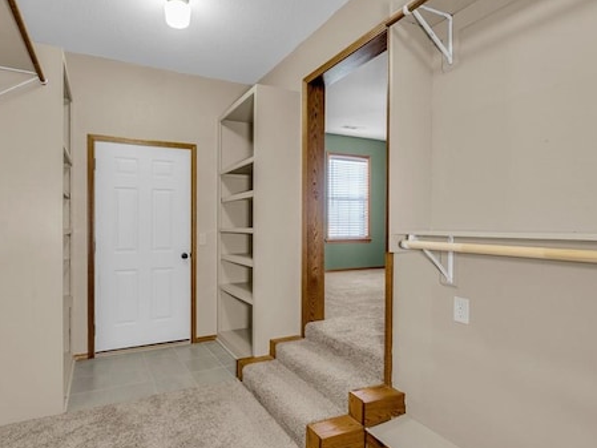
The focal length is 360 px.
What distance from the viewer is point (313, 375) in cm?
239

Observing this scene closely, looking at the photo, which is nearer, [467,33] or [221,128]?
[467,33]

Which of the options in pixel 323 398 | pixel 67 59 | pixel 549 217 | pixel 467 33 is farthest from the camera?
pixel 67 59

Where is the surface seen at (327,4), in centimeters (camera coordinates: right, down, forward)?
(19, -158, 262)

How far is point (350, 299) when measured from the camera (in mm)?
4031

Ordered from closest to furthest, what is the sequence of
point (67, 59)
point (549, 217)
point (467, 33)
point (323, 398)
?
point (549, 217)
point (467, 33)
point (323, 398)
point (67, 59)

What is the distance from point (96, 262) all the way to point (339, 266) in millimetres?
4406

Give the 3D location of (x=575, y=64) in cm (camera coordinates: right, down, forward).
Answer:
(103, -60, 147)

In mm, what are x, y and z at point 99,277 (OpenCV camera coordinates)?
(-1901, 506, 3189)

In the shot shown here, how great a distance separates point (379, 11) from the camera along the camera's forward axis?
2362mm

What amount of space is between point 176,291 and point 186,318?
31cm

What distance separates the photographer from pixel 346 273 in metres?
6.49

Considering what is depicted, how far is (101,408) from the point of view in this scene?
7.36 feet

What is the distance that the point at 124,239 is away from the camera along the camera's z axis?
3316 millimetres

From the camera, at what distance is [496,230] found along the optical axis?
1.70 meters

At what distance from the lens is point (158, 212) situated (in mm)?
3491

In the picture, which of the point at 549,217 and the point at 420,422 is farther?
the point at 420,422

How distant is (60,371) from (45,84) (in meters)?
1.83

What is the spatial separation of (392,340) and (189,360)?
1934mm

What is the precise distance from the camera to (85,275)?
3.09 metres

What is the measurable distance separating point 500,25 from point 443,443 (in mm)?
1986

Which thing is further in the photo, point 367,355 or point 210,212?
point 210,212

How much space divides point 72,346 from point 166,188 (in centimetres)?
171
